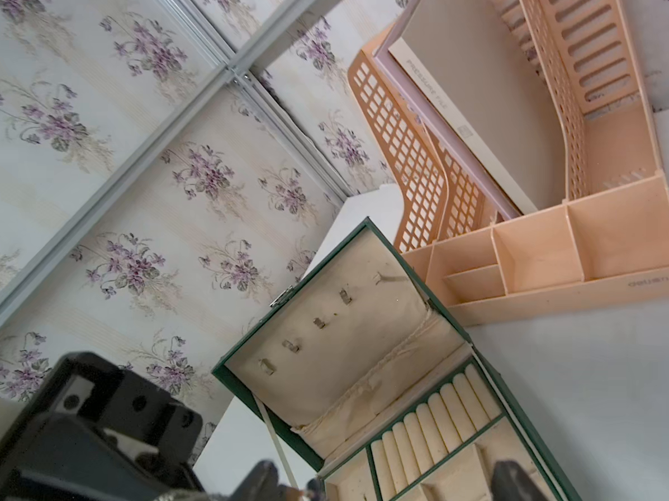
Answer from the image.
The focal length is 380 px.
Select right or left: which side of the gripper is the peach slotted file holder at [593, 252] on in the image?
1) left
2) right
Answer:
2
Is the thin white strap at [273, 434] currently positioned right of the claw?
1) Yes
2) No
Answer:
2
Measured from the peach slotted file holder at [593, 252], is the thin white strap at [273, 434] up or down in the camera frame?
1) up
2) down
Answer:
2
